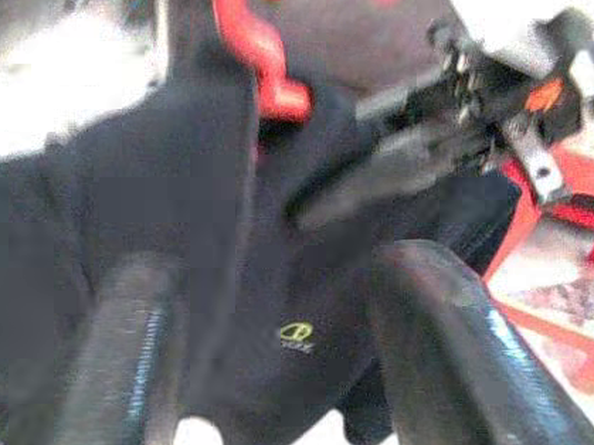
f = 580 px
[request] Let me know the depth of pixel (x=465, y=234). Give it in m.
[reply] The camera is 0.31m from pixel (x=465, y=234).
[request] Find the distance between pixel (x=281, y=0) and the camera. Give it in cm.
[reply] Its depth is about 106cm.
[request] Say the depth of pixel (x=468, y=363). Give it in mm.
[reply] 66mm from the camera.
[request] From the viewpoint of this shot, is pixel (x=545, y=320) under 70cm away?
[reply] no
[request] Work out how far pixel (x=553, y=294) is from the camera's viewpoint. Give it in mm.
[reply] About 1082mm from the camera.
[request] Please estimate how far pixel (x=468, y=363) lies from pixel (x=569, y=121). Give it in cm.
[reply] Roughly 20cm.
